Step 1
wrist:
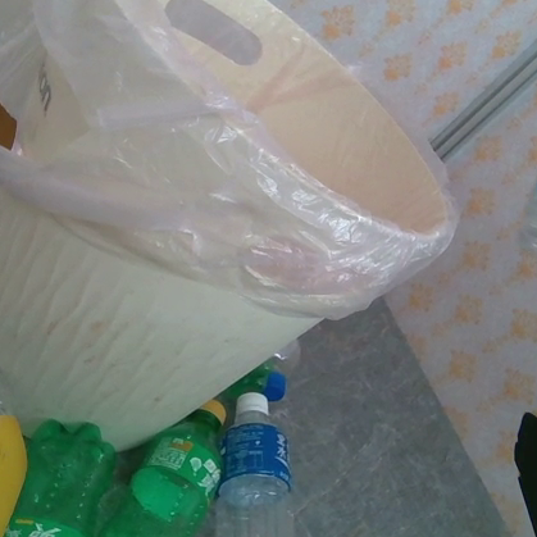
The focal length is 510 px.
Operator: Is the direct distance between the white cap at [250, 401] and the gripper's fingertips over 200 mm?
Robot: Yes
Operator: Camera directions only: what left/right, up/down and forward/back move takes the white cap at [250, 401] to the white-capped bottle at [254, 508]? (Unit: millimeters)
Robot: Right: 4 mm, down: 62 mm and back: 75 mm
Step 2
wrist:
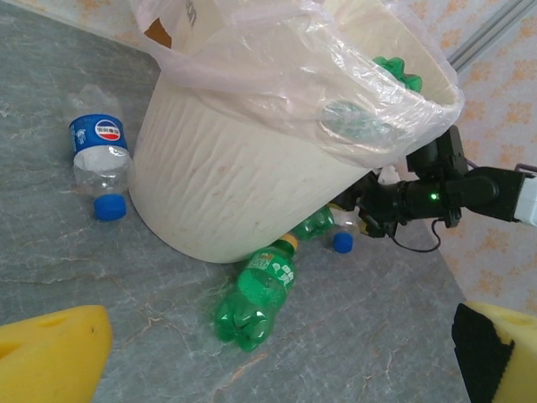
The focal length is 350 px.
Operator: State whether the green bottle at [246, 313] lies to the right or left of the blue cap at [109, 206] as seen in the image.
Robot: Right
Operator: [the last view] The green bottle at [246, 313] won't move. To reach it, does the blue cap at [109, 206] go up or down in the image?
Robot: Down
